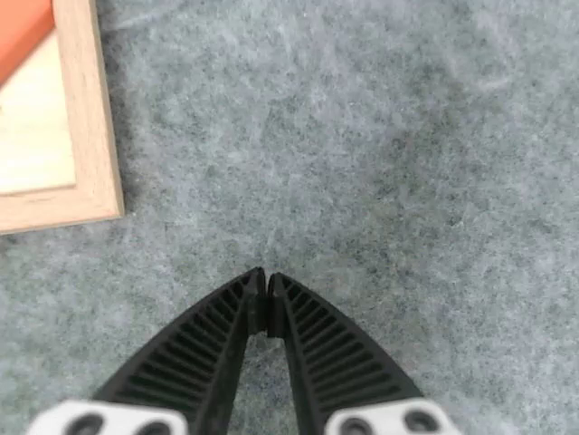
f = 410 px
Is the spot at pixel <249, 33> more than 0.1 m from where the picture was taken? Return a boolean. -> True
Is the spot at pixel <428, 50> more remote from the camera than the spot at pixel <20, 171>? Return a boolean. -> True
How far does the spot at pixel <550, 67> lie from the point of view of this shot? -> ~0.16 m
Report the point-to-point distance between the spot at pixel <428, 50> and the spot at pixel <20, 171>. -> ~0.14 m
